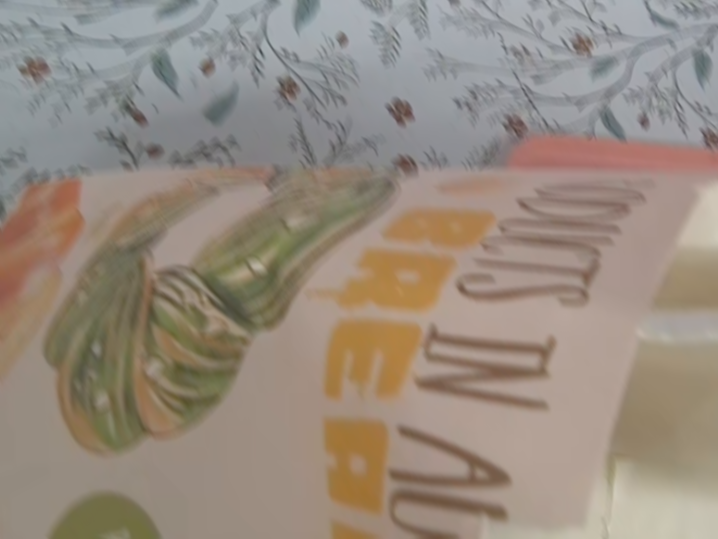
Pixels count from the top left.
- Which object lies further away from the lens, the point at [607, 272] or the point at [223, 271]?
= point at [223, 271]
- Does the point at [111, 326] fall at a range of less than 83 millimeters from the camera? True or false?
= False
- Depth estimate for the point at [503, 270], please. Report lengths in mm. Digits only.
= 131
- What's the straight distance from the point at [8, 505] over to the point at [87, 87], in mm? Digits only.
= 329
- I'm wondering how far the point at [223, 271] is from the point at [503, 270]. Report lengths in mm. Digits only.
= 62
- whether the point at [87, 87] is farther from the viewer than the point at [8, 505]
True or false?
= True
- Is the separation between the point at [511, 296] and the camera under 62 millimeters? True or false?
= False
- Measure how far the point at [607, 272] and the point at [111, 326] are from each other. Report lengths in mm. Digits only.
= 110
